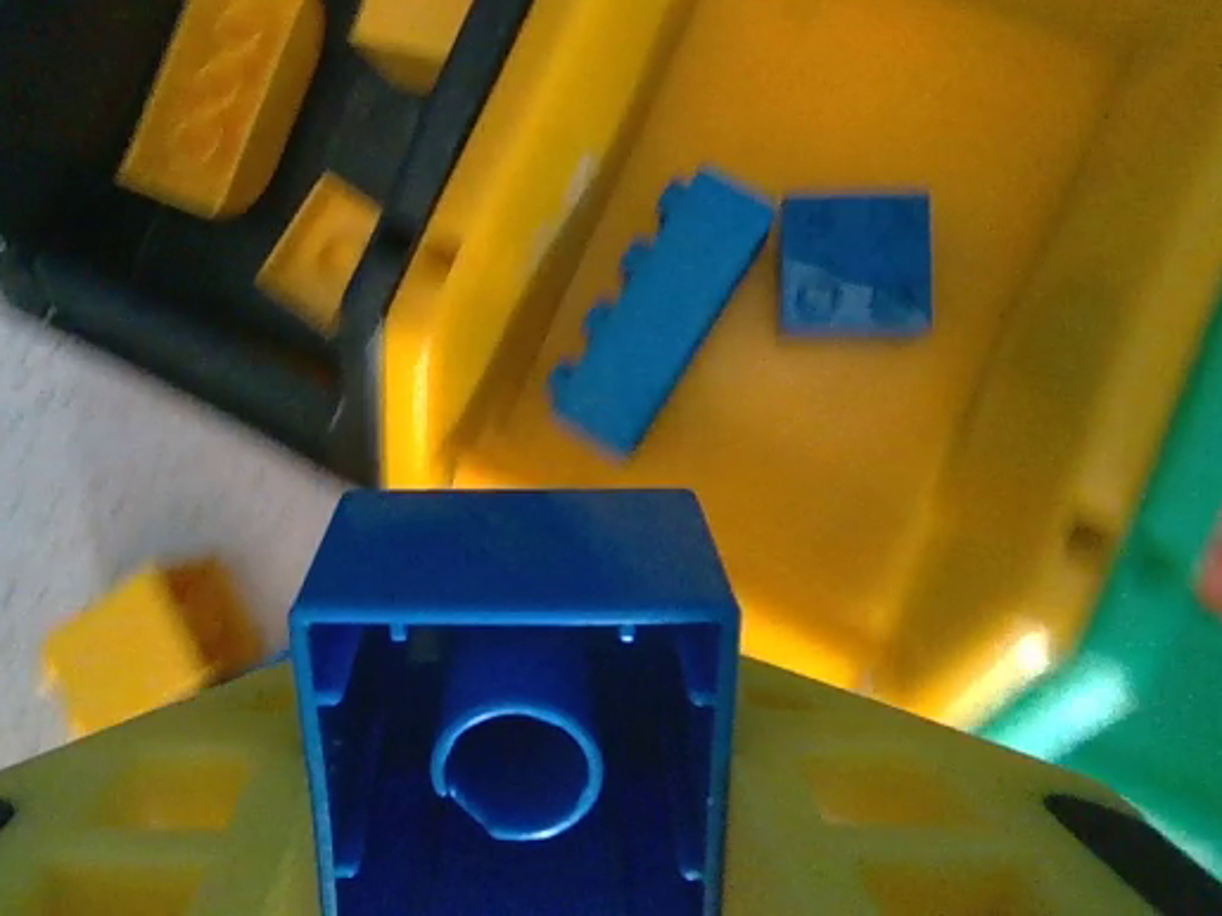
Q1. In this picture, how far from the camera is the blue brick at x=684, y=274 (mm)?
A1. 199 mm

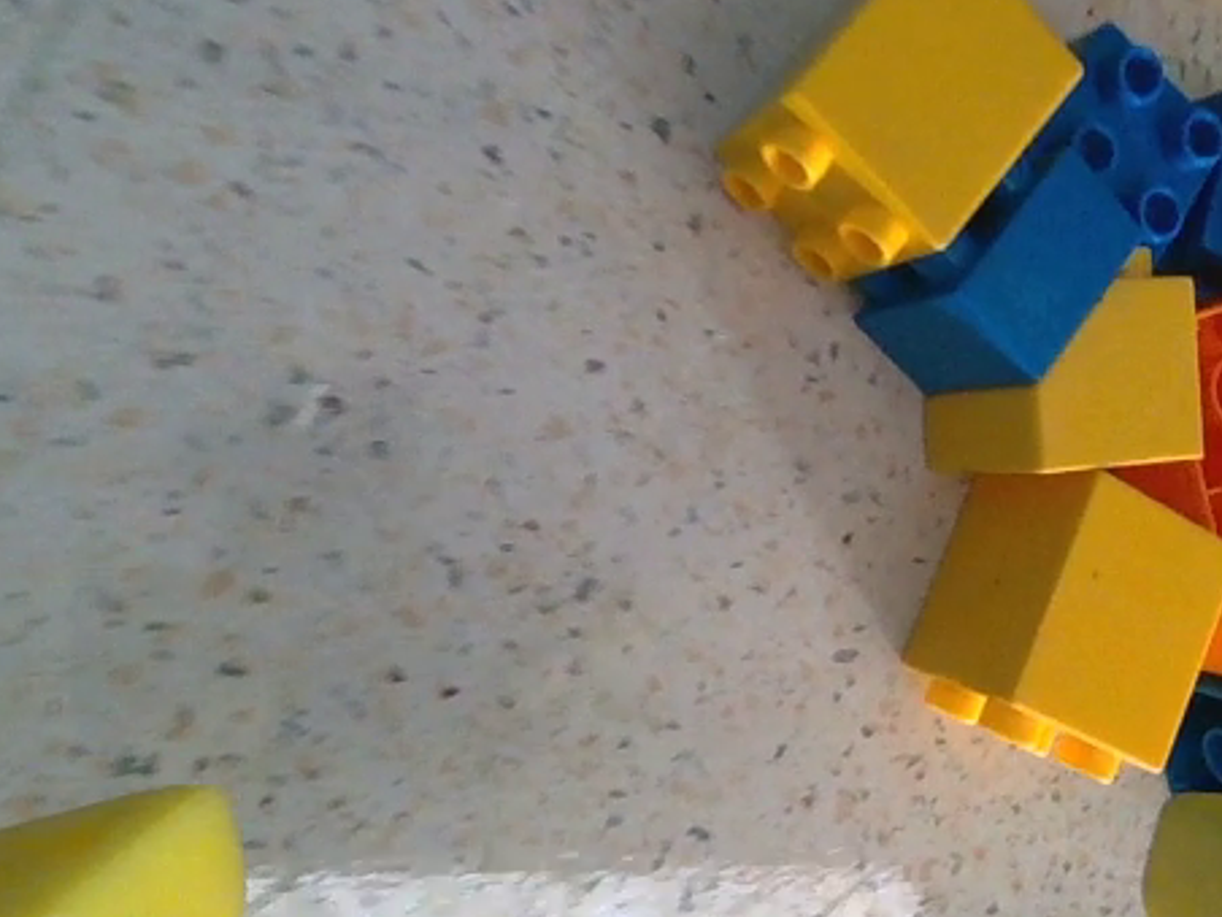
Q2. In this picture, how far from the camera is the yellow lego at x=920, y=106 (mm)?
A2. 148 mm

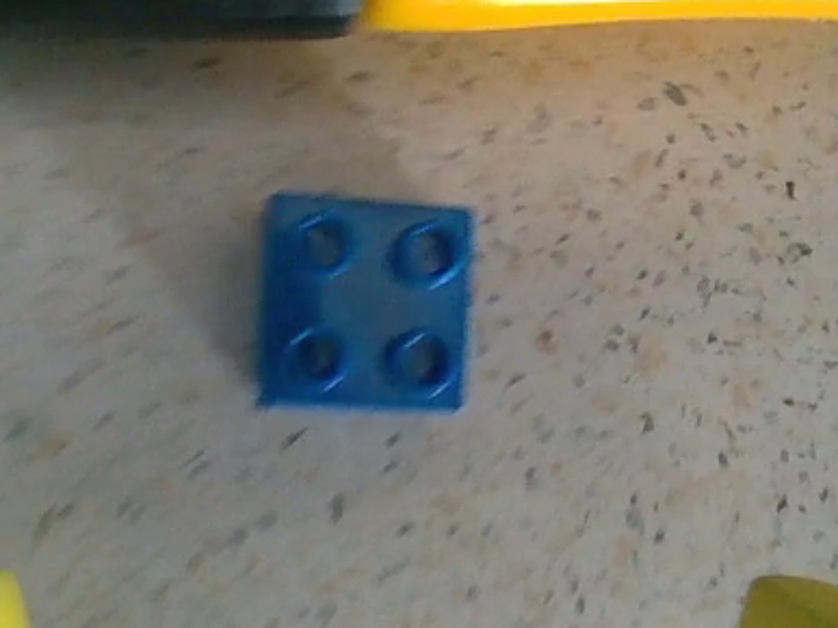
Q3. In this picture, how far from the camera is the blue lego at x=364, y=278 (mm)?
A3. 125 mm

